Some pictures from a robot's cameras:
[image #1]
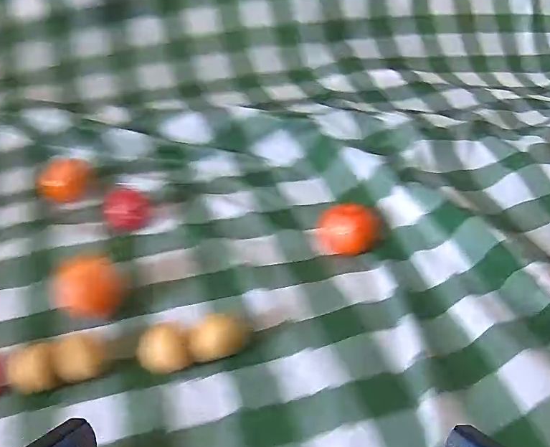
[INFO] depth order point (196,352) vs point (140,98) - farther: point (140,98)
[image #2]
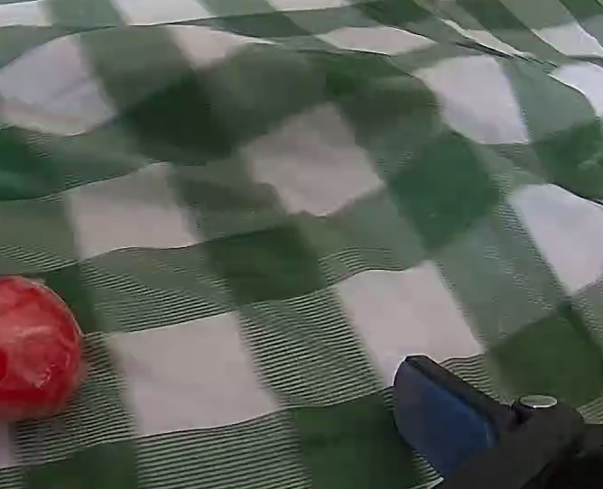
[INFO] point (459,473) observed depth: 8 cm
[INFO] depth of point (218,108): 20 cm
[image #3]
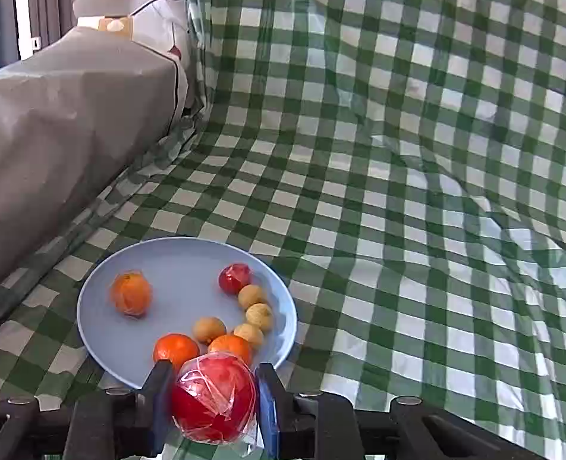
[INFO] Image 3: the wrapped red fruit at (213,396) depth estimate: 12 cm
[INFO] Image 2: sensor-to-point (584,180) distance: 19 cm
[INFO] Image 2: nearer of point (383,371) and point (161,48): point (383,371)
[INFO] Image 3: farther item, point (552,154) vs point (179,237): point (552,154)
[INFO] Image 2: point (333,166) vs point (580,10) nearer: point (333,166)
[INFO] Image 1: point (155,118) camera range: 47 cm
